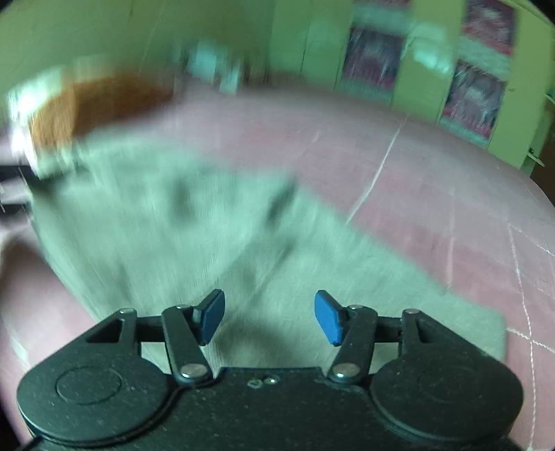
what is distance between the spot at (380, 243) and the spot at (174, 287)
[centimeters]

It's about 21.8 cm.

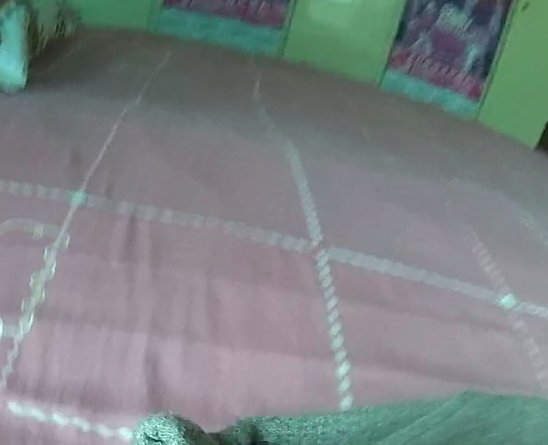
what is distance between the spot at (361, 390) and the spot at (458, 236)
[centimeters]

It's about 23.7 cm.

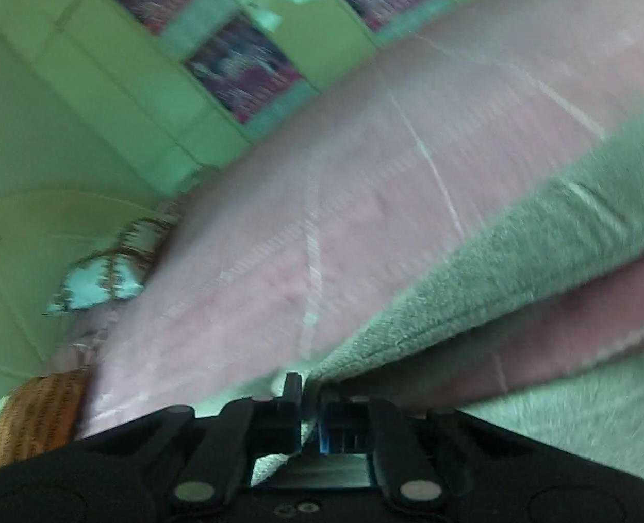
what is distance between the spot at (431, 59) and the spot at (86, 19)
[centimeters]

It's about 183.1 cm.

